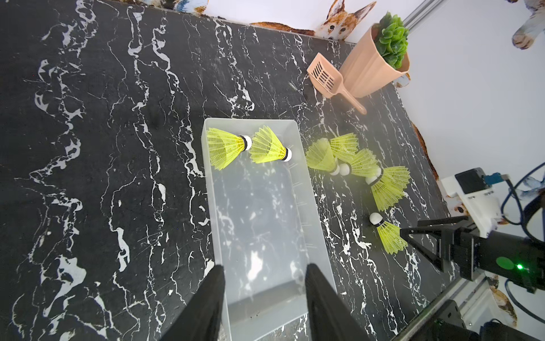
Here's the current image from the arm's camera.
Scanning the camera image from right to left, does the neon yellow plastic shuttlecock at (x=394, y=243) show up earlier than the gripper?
yes
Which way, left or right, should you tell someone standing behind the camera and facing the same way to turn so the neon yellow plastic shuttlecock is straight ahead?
right
